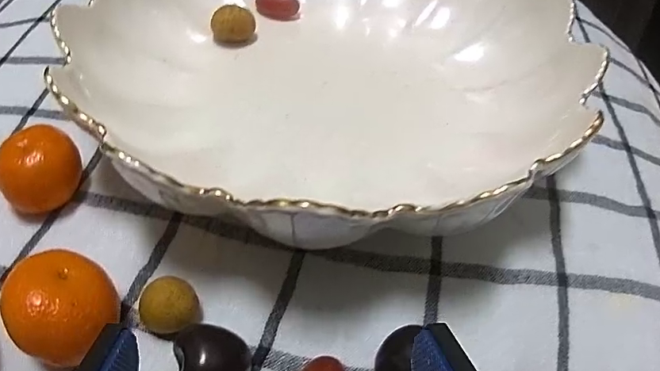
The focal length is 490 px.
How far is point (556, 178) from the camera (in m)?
0.230
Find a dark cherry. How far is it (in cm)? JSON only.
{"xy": [212, 357], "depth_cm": 15.6}
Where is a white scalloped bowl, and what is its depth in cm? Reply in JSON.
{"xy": [424, 86], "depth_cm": 27.2}
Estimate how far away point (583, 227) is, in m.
0.208
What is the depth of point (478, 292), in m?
0.191
